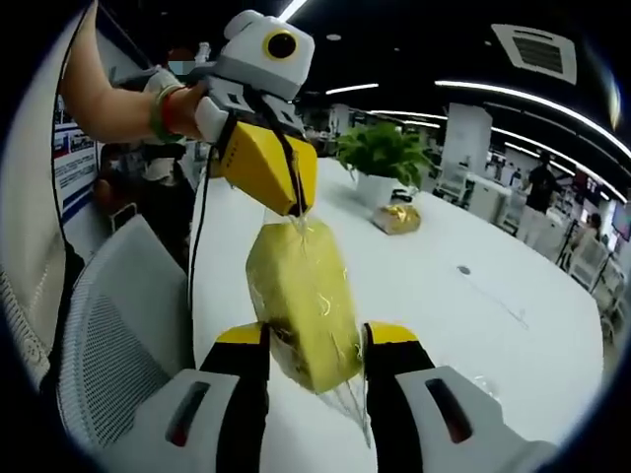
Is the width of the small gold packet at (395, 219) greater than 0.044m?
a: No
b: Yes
b

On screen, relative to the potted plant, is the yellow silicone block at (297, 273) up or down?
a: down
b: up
a

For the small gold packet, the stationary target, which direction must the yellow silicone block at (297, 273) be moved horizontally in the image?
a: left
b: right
b

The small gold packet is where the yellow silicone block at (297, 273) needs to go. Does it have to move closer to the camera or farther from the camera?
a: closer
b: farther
b

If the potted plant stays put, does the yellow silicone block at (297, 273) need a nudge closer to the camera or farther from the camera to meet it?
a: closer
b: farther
b

